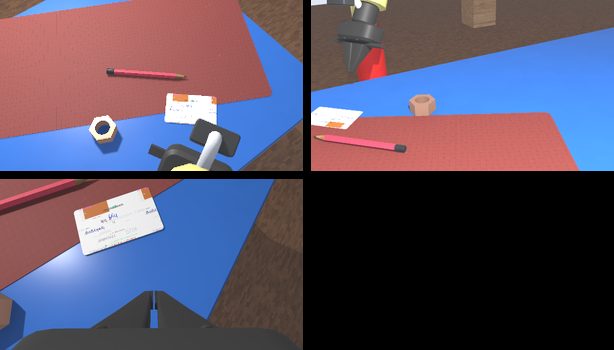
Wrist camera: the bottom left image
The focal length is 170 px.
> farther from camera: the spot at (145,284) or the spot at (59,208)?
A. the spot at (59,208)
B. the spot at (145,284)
A
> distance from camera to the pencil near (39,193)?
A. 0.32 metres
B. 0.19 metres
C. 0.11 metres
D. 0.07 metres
B
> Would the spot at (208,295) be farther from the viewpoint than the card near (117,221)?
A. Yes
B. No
B
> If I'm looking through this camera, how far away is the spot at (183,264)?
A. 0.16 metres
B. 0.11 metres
A
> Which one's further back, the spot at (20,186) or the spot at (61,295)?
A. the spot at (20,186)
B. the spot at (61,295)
A
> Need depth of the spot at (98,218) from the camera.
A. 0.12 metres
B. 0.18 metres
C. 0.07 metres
B
